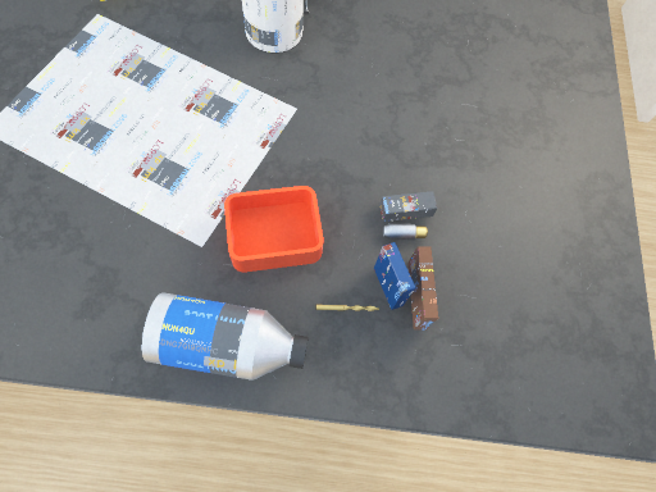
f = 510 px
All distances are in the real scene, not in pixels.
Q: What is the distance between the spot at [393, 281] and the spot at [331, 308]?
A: approx. 7.5 cm
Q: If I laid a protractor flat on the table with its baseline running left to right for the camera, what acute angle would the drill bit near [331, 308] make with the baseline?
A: approx. 0 deg
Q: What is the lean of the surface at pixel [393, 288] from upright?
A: approx. 0 deg
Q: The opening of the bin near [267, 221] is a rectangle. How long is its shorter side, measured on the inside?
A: approx. 6.8 cm
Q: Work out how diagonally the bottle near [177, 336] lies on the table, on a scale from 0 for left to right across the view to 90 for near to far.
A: approx. 9 deg
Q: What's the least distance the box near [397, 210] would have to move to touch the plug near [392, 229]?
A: approx. 0.7 cm
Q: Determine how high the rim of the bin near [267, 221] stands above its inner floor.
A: approx. 3.0 cm
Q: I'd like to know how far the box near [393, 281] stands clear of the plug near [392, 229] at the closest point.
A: approx. 2.7 cm
